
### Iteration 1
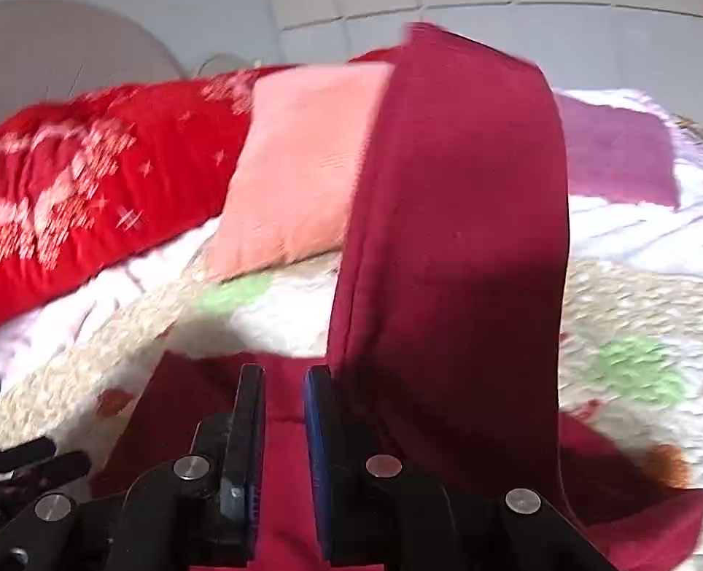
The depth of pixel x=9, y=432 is 35.0 cm.
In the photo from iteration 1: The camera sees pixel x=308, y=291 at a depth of 48.1 cm.

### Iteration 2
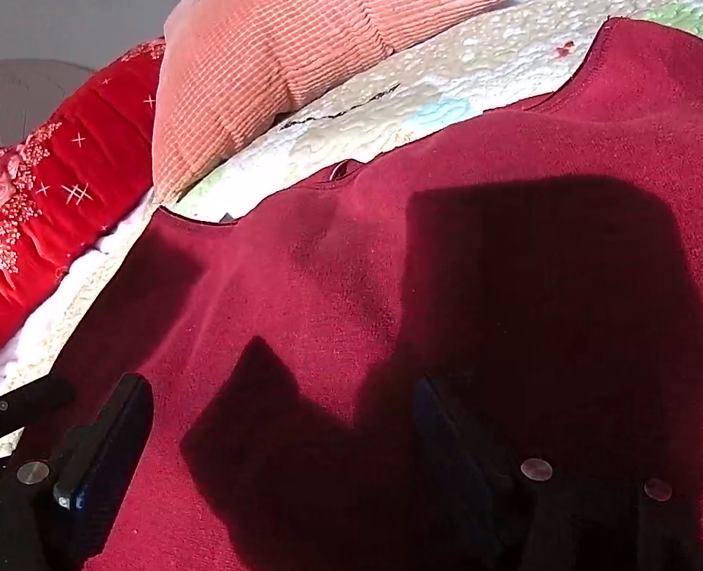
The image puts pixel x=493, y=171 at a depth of 15.8 cm.
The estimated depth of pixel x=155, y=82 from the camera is 57.9 cm.
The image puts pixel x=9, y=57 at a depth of 117.8 cm.
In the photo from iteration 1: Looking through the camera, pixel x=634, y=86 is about 144.5 cm away.
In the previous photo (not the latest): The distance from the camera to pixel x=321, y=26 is 201.9 cm.
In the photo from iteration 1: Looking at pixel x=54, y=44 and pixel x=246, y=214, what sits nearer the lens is pixel x=246, y=214.
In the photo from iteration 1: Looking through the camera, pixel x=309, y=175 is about 47.8 cm away.
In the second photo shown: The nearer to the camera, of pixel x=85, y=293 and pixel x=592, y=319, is pixel x=592, y=319.
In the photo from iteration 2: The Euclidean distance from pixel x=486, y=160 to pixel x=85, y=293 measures 42.5 cm.
